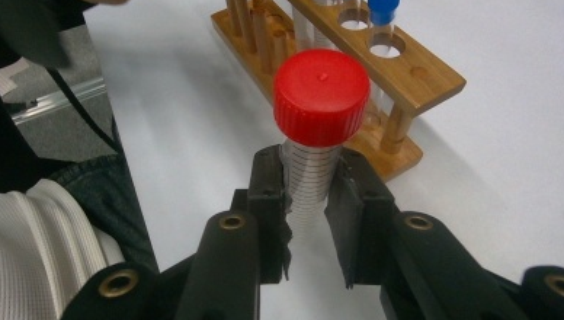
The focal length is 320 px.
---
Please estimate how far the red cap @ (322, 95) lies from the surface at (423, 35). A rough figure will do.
Around 311 mm, point to point.

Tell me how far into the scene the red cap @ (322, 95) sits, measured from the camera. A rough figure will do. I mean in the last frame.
It's roughly 56 mm from the lens.

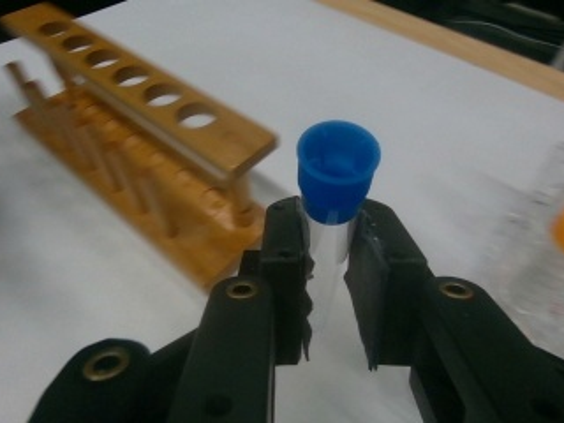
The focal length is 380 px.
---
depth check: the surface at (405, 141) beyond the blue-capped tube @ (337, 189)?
yes

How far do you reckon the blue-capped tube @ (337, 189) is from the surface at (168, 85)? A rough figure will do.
Approximately 198 mm.

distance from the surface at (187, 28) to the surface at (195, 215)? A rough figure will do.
The distance is about 295 mm.

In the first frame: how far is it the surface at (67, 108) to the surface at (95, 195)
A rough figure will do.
Roughly 1092 mm.

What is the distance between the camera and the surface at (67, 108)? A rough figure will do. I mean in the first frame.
The surface at (67, 108) sits about 1157 mm away.

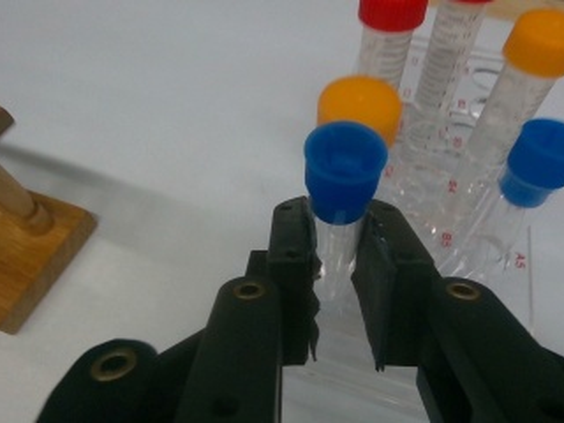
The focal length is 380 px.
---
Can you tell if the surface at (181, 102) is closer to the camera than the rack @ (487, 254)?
no

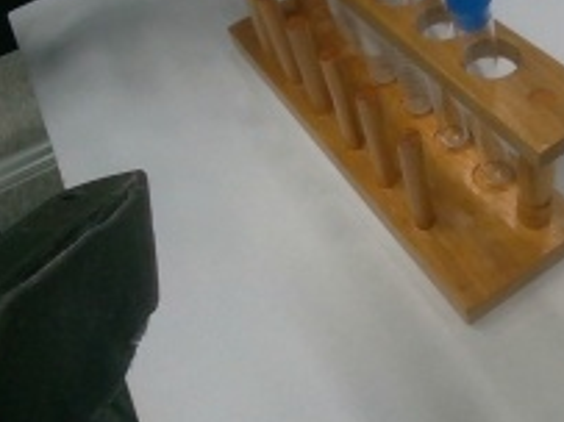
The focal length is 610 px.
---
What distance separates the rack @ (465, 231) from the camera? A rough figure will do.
Roughly 252 mm from the viewpoint.

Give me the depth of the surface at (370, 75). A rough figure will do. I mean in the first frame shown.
About 181 mm from the camera.

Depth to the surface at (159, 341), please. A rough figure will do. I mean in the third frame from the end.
Looks like 219 mm.

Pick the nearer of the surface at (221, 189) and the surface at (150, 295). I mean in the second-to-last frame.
The closer one is the surface at (150, 295).

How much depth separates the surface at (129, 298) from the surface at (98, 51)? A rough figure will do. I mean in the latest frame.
It's 344 mm deeper.

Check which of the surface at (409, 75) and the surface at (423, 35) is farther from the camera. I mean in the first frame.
My answer is the surface at (423, 35).

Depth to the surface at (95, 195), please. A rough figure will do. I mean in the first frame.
The surface at (95, 195) sits about 293 mm away.

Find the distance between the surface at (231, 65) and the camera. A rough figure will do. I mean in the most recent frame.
The depth is 383 mm.

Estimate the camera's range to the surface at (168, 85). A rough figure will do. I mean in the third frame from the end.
It's 231 mm away.

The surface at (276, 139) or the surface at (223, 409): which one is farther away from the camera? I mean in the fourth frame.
The surface at (276, 139) is farther.

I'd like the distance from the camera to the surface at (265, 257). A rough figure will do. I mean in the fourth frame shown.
Roughly 292 mm from the viewpoint.

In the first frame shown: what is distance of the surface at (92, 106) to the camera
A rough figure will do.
About 1170 mm.

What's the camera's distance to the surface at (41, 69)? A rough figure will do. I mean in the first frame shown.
Maybe 1281 mm.

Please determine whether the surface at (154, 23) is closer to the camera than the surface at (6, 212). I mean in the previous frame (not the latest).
no

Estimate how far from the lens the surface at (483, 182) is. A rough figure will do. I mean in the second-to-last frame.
143 mm from the camera.

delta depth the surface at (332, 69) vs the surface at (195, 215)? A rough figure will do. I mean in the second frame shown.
I'd say 140 mm.

